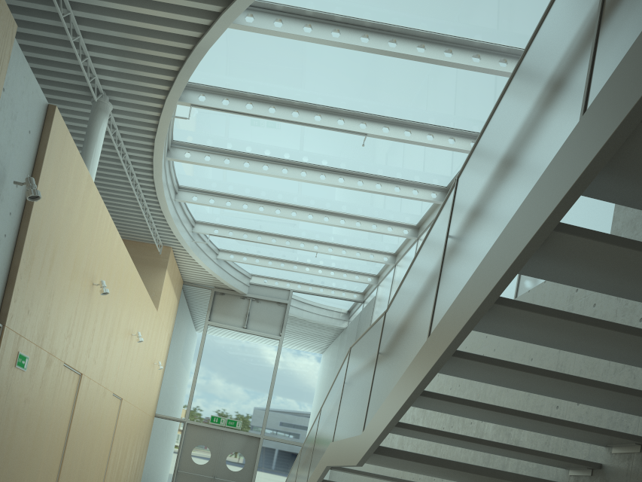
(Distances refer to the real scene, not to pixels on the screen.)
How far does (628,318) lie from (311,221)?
26.7ft

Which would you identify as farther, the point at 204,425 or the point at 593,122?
the point at 204,425

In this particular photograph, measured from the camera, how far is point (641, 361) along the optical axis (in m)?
3.36

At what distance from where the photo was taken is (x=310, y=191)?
11690mm

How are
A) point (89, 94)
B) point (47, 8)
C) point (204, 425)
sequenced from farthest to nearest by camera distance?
1. point (204, 425)
2. point (89, 94)
3. point (47, 8)

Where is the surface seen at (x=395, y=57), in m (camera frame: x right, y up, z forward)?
(0.81, 1.93, 8.00)

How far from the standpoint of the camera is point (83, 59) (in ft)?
24.8

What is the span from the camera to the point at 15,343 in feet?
19.2

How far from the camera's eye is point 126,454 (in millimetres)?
12347

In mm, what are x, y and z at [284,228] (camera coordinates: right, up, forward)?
(-748, 226, 13547)

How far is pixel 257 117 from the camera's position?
905cm

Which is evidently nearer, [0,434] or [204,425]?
[0,434]

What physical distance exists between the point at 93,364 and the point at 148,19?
4375 millimetres

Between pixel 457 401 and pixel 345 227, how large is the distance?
28.6 ft

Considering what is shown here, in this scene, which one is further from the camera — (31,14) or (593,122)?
(31,14)

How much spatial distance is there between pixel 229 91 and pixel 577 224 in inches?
192

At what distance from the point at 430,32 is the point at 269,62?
6.24ft

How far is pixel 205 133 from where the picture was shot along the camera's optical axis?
33.4 ft

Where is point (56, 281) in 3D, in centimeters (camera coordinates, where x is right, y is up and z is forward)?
(-279, -40, 682)

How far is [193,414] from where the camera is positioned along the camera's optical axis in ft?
51.6

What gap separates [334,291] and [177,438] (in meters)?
5.63

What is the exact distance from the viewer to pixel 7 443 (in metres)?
5.89

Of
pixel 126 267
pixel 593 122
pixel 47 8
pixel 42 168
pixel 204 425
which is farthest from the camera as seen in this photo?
pixel 204 425
